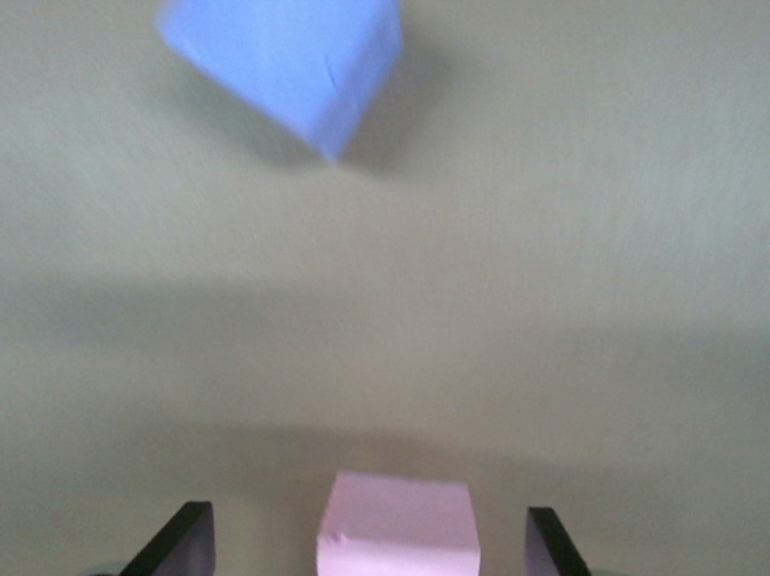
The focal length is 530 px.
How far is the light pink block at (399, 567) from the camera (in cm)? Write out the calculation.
Physical size ≈ 6.1 cm
Edge pixels: (317, 563), (478, 571)
Size in pixels = √((478 − 317)² + (571 − 563)²) = 161 px
Depth = focal length × physical size / size in pixels = 530 × 6.1 / 161 = 20.1 cm
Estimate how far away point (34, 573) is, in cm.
27.2
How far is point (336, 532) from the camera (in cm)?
20.2
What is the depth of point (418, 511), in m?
0.22
